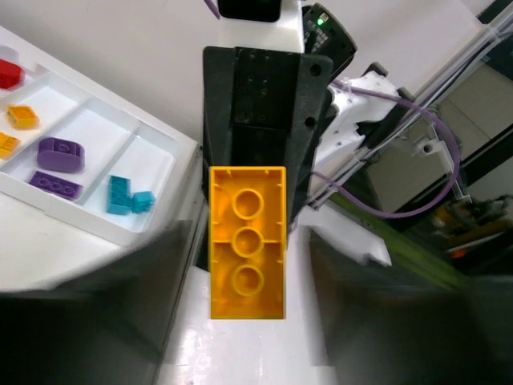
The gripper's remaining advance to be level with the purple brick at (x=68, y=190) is 209 mm.
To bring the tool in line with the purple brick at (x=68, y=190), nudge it left.
